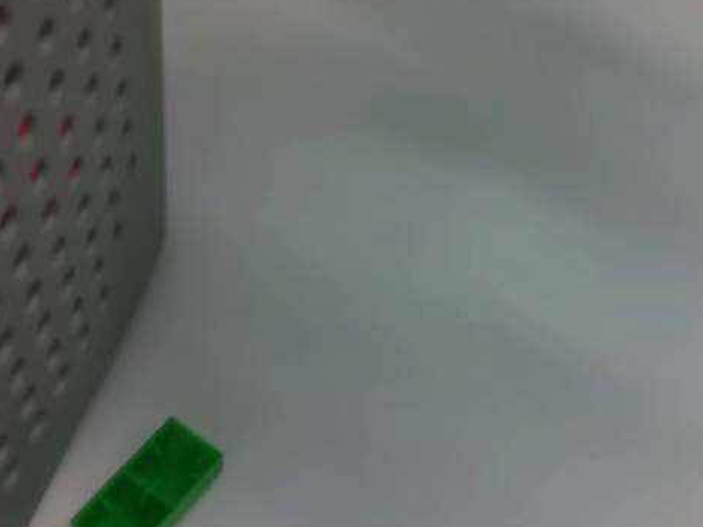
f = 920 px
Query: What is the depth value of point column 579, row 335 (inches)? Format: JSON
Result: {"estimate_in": 9.9}
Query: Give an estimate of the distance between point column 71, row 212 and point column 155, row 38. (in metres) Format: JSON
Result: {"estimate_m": 0.043}
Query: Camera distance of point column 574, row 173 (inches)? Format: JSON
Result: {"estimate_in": 11.2}
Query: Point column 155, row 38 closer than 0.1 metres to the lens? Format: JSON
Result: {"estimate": false}
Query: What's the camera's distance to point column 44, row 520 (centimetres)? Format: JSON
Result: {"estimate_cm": 20.6}
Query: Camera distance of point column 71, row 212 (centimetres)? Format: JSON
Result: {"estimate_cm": 16.8}
